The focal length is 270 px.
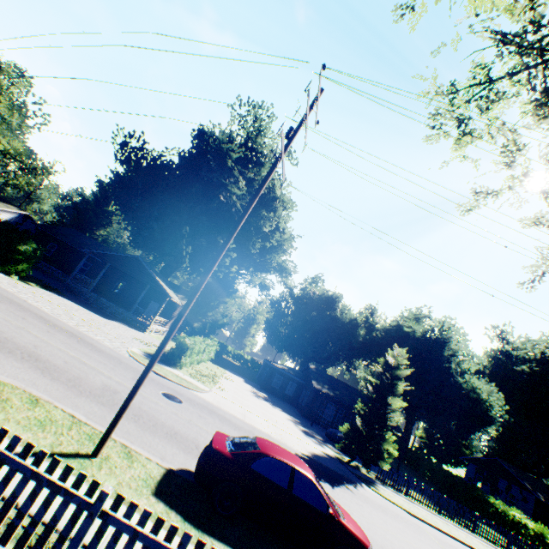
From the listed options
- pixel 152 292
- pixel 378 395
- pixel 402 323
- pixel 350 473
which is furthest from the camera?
pixel 402 323

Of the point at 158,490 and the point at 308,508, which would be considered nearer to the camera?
the point at 158,490

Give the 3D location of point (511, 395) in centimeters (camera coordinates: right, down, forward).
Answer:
(4769, 2423, 5519)

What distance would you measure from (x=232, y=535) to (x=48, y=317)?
14982 millimetres

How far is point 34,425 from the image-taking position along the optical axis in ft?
19.3

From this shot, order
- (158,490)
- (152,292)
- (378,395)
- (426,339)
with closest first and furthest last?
1. (158,490)
2. (378,395)
3. (152,292)
4. (426,339)

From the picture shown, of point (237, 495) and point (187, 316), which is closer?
point (237, 495)

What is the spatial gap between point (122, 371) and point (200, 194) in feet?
81.7

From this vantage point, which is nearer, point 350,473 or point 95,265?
point 350,473

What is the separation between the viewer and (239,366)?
52094 mm

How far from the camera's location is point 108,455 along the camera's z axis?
6203mm

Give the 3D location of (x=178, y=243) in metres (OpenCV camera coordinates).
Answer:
(-11.36, -3.72, 32.59)

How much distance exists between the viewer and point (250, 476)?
654cm

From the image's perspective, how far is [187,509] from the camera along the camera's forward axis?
19.3ft

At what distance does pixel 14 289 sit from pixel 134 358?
29.1 ft

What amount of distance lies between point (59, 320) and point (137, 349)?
4943mm

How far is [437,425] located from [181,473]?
41.6 metres

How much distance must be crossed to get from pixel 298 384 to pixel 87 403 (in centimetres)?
3110

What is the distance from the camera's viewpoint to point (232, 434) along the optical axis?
12375mm

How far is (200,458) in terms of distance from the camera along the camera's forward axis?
705cm

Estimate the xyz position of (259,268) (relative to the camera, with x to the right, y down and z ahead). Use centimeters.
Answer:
(-275, -118, 5028)

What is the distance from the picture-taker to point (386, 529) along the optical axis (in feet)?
36.2

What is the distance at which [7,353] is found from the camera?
8539mm
